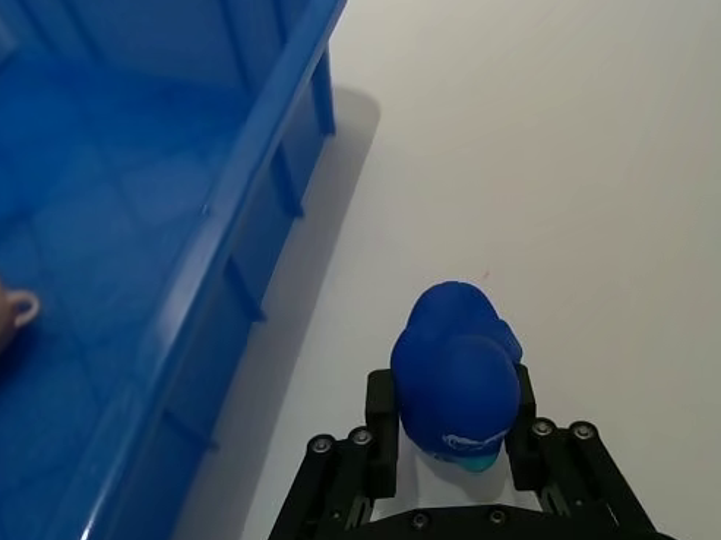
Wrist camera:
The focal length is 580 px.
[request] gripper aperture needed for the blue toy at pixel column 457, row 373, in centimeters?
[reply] 3.7 centimeters
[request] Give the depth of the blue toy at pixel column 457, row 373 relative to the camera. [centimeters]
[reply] 14.8 centimeters
